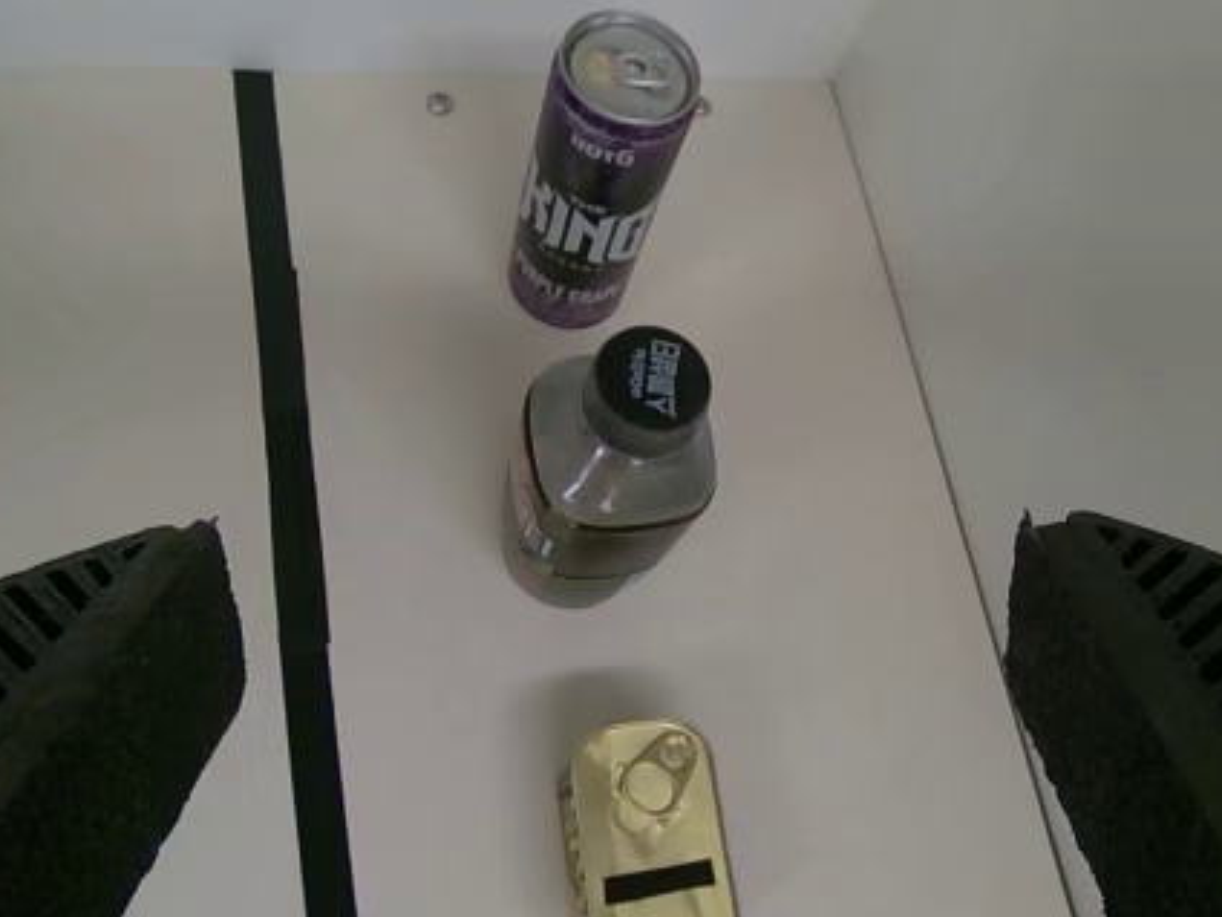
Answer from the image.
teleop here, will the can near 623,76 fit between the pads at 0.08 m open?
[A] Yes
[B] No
A
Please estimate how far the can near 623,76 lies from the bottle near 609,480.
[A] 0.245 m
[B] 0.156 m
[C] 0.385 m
B
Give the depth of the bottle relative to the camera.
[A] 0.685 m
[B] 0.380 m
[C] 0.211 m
B
